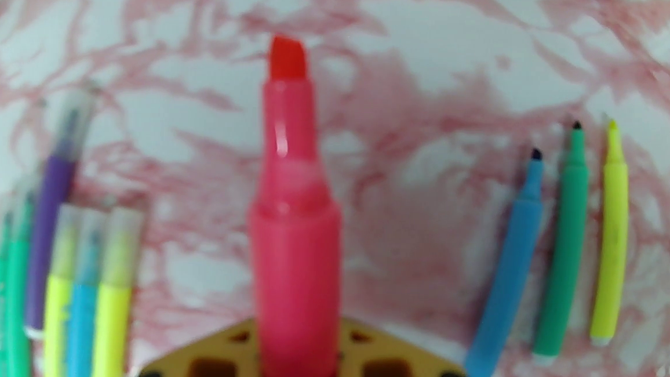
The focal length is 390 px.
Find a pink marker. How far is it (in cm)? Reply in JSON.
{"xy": [294, 214], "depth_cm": 5.4}
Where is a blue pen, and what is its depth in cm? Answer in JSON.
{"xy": [519, 245], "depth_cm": 14.2}
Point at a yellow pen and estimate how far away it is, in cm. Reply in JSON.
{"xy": [124, 224], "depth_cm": 15.5}
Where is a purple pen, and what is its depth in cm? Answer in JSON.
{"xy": [78, 109], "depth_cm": 17.2}
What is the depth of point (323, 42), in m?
0.18
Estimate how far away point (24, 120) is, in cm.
17.8
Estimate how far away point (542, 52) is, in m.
0.17
